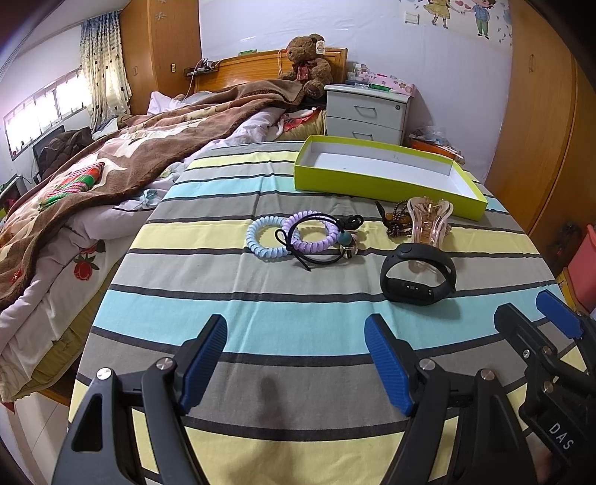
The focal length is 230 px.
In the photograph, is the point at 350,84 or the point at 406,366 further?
the point at 350,84

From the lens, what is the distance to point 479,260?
0.202 metres

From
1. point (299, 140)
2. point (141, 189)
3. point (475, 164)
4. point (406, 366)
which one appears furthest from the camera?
point (475, 164)

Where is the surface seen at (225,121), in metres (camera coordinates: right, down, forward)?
(-0.289, -0.566, 0.806)

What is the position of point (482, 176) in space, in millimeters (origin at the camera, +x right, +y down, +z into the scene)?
(1245, -534, 1072)

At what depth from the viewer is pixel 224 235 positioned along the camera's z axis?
0.762 ft

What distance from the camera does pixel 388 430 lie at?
105 mm

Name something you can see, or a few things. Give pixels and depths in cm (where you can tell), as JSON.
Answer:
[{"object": "purple coil hair tie", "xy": [311, 235]}, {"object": "white nightstand", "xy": [369, 112], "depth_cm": 87.5}, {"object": "black wristband", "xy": [417, 276], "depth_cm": 19.1}, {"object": "blue coil hair tie", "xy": [263, 237]}, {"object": "brown blanket", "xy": [112, 164], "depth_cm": 58.6}, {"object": "empty lime-green box", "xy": [384, 168], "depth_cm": 34.4}]

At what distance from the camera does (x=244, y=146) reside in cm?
42.8

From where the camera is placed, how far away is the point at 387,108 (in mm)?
819

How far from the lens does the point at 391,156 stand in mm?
360

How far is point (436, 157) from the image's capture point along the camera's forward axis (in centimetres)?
33.5

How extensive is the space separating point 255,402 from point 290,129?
100.5 centimetres

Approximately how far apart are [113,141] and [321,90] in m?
1.138

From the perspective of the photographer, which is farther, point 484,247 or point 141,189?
point 141,189

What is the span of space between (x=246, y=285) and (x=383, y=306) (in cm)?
11.4

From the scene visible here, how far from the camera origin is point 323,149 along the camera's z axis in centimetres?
38.0

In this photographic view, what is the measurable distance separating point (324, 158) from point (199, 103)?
4.090 feet
